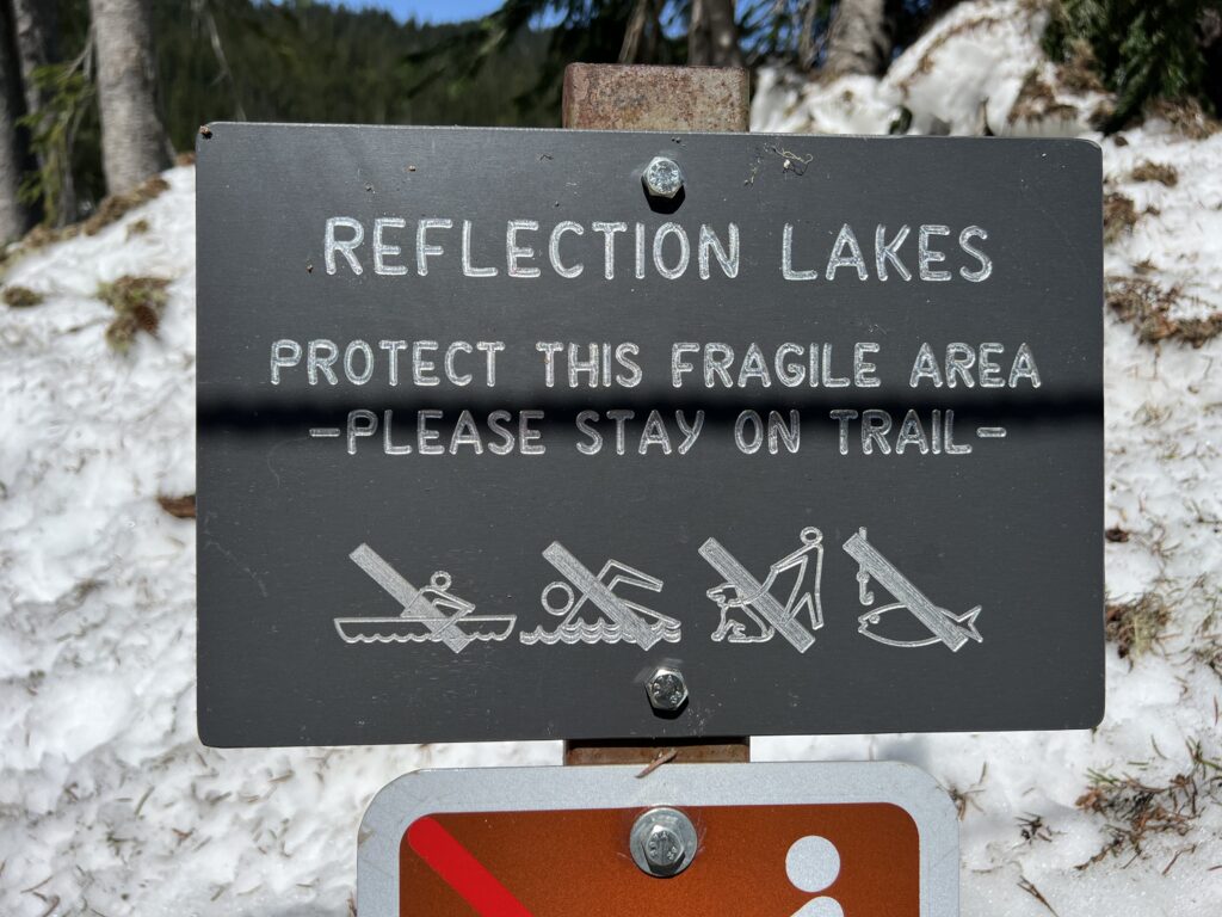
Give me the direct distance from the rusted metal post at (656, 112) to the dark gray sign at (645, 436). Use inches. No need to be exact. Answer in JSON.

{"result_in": 7}

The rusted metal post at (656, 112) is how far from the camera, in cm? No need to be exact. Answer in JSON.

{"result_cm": 79}

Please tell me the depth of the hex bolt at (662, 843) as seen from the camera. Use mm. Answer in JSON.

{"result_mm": 722}

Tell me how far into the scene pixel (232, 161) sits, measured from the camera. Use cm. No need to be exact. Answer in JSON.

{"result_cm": 74}

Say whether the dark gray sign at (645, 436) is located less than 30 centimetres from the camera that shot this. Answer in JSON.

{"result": false}

